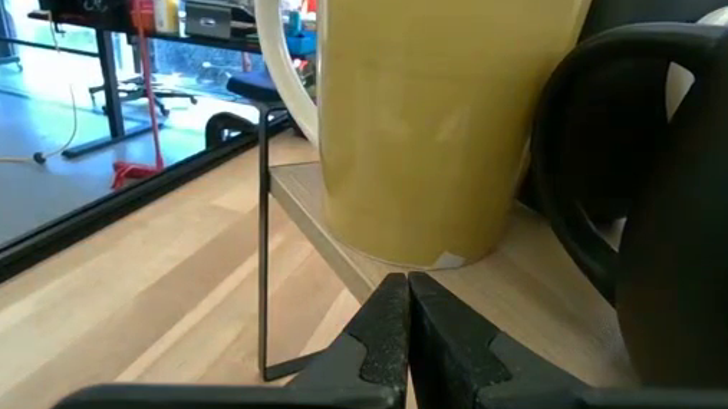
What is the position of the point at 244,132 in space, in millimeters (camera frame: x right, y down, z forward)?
(-175, -105, 681)

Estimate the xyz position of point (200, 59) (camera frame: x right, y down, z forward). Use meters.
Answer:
(-1.193, -1.054, 3.367)

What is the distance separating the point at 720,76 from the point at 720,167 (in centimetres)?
2.0

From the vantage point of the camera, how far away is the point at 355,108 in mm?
148

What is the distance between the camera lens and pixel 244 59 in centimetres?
295.5

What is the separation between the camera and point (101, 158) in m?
2.56

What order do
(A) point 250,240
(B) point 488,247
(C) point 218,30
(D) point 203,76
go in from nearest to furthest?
(B) point 488,247 → (A) point 250,240 → (C) point 218,30 → (D) point 203,76

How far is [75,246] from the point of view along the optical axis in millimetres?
402

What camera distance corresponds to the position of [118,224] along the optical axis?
442 millimetres

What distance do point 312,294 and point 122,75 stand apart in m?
3.48

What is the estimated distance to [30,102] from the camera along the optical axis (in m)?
3.25

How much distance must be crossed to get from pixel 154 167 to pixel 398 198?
255.4 centimetres

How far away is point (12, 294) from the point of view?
338 millimetres

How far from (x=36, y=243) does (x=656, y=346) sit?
1.425ft

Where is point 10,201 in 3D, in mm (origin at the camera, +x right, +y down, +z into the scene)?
(-1581, -13, 2044)

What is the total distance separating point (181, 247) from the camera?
42.0 centimetres

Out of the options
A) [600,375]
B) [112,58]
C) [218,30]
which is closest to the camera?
[600,375]

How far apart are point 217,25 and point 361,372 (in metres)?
2.25

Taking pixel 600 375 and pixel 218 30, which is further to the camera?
pixel 218 30

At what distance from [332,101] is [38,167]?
277.1cm

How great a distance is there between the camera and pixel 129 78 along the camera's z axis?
10.791ft

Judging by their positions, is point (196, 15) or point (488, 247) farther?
point (196, 15)

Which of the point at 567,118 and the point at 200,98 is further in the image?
the point at 200,98
